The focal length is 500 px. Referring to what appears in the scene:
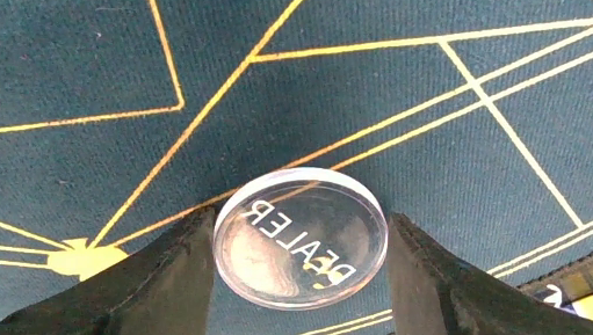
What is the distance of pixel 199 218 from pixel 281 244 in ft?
0.085

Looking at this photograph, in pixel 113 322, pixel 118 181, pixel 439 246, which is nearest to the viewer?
pixel 113 322

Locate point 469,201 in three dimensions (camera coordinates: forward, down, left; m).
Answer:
(0.152, 0.010, -0.053)

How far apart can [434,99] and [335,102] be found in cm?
2.5

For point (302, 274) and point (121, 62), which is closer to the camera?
point (121, 62)

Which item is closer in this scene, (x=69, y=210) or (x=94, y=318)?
(x=94, y=318)

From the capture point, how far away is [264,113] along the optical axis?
125 millimetres

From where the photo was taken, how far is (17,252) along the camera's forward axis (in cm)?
15.2

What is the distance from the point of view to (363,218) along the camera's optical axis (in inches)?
5.69

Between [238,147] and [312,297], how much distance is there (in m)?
0.058

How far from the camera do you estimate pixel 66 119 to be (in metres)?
0.122

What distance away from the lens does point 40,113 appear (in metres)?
0.120

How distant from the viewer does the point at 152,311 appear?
8.9cm

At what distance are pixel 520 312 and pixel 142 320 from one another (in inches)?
2.36

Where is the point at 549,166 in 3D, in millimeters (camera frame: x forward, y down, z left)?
(144, 0, -74)

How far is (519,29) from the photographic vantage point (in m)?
0.114

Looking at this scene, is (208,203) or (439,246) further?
(208,203)

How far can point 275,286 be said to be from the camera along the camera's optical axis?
15.6 centimetres

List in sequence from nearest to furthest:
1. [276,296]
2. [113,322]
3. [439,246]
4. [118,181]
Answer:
[113,322], [439,246], [118,181], [276,296]

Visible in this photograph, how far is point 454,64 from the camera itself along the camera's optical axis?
0.119m

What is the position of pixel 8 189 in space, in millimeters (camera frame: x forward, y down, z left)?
(135, 6, 77)

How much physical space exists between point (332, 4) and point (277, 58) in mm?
18
